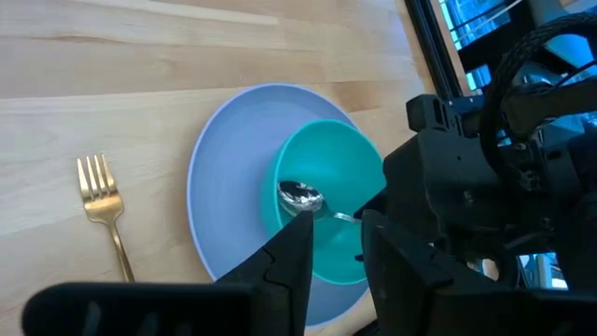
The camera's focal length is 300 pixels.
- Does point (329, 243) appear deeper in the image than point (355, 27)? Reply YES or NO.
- NO
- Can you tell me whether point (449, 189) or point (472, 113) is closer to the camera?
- point (449, 189)
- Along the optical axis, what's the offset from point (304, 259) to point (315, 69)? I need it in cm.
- approximately 33.8 cm
